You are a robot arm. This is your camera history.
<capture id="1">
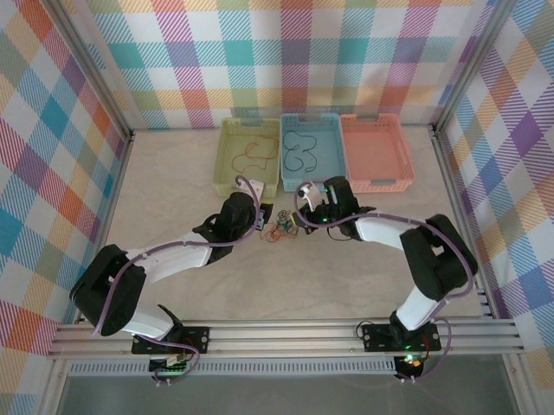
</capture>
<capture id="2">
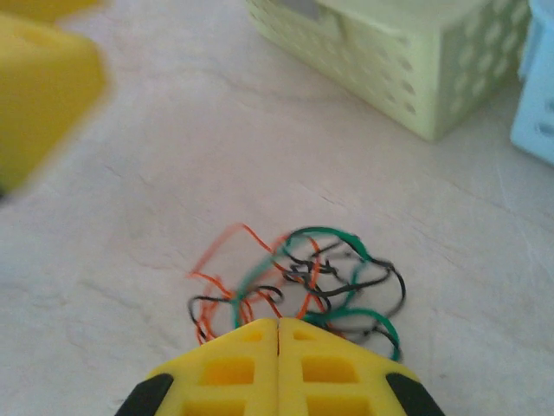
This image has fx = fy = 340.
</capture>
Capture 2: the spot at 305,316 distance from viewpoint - 0.171 m
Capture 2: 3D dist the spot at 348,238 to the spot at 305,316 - 0.046 m
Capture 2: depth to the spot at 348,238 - 0.182 m
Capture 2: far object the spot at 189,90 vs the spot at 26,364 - The spot at 189,90
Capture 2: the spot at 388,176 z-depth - 0.192 m
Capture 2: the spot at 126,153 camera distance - 0.288 m
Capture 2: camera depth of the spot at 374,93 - 0.198 m
